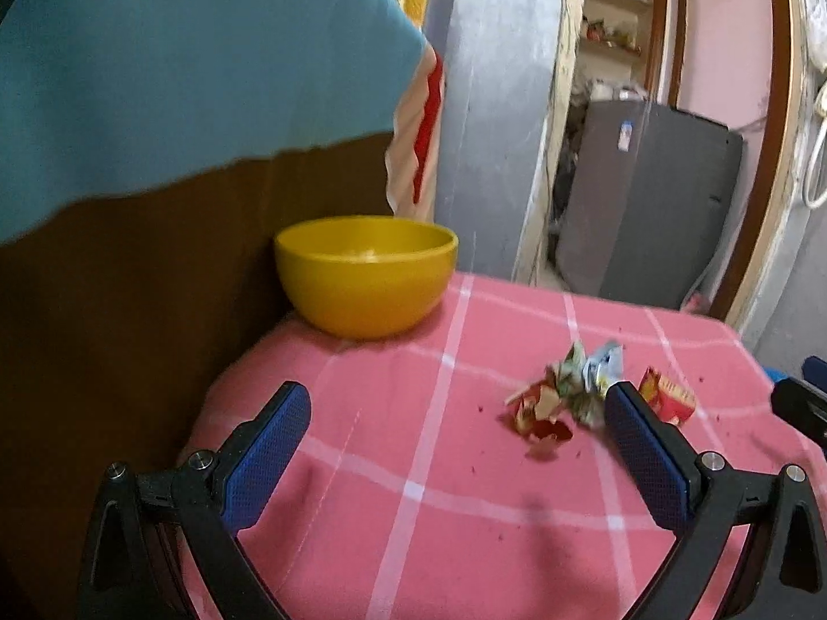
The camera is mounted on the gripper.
The yellow bowl at pixel column 361, row 277 width in cm? 11.5
please estimate depth for the yellow bowl at pixel column 361, row 277
(in cm) 19.9
